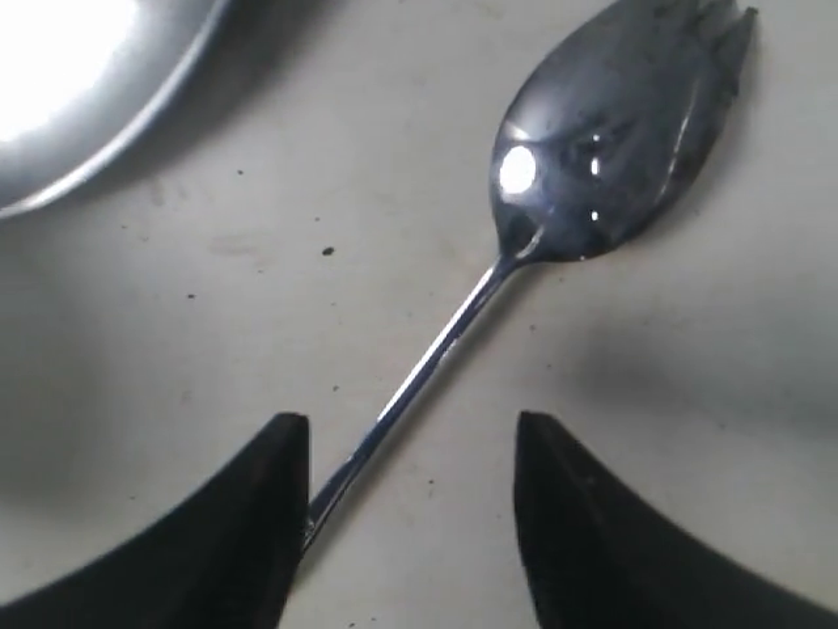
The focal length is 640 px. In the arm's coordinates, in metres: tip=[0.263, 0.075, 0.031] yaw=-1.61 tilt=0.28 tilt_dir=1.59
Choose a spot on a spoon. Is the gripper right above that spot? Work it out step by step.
Spoon: pixel (609, 130)
Going straight down, the gripper lands at: (464, 351)
Error right in the picture: about 0.027 m
Error up in the picture: about 0.056 m
Picture right, in the arm's axes = (cos(yaw), sin(yaw)) = (cos(-1.61), sin(-1.61)) = (-0.039, -0.999)
Picture up, in the arm's axes = (-sin(yaw), cos(yaw)) = (0.999, -0.039)
Move = error right * picture right + error up * picture up = 0.027 * (-0.039, -0.999) + 0.056 * (0.999, -0.039) = (0.055, -0.029) m
New position = tip + move = (0.263, 0.075) + (0.055, -0.029) = (0.318, 0.046) m
Length of the move = sqrt(0.055^2 + (-0.029)^2) = 0.062 m
Lined up (within 0.02 m)? 0.062 >= 0.02, so no
